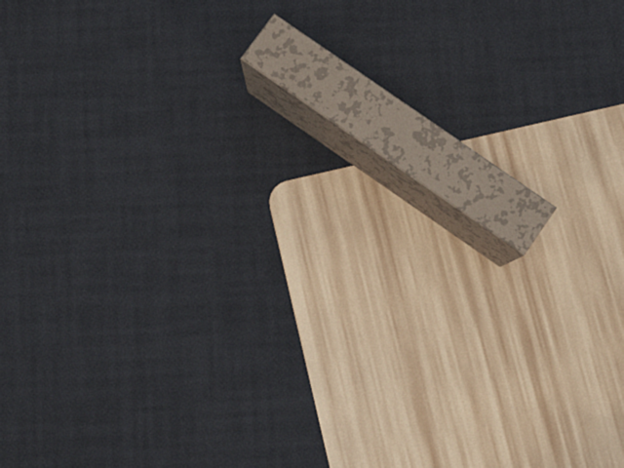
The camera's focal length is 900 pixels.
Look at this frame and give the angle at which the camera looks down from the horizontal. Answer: ~82 degrees
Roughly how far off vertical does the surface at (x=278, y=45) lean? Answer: ~90 degrees
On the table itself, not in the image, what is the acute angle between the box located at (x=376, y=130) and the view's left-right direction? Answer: ~35 degrees
